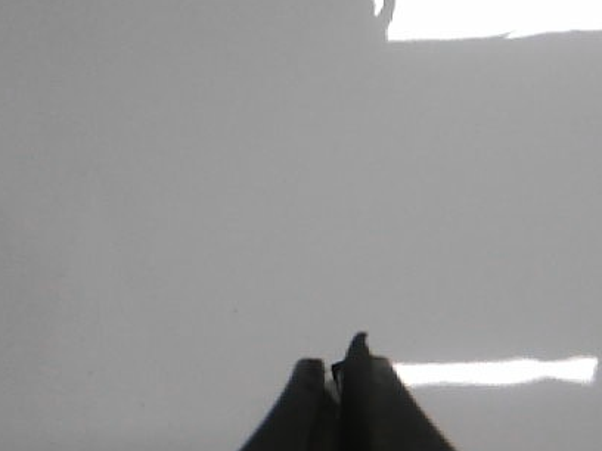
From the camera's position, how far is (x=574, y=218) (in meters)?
0.450

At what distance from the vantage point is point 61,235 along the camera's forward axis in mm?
459

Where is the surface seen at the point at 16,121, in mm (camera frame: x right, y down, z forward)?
(-177, -65, 470)

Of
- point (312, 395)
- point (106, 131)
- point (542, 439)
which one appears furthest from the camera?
point (106, 131)

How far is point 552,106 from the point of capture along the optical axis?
458 mm

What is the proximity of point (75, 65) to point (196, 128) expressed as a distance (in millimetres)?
87

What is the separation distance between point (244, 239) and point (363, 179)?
85 millimetres

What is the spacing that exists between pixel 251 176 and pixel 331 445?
1.196 ft

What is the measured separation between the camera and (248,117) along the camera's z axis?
18.39 inches

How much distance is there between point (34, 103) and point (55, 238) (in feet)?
0.284

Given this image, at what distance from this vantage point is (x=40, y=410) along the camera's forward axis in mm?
436

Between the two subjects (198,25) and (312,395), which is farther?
(198,25)

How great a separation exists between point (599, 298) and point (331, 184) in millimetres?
183

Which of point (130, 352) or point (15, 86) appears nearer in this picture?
point (130, 352)

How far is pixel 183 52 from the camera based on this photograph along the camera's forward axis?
1.559ft

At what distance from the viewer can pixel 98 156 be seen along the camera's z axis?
0.466 m

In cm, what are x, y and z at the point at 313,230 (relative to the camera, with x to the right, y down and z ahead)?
(0.8, 0.3, 45.6)

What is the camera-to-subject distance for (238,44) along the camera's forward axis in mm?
475

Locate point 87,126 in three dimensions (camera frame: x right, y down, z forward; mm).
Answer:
(-134, -63, 469)

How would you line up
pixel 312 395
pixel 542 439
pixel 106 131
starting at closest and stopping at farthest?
pixel 312 395 → pixel 542 439 → pixel 106 131

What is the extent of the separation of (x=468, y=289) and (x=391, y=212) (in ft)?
0.224

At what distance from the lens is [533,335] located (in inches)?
17.34
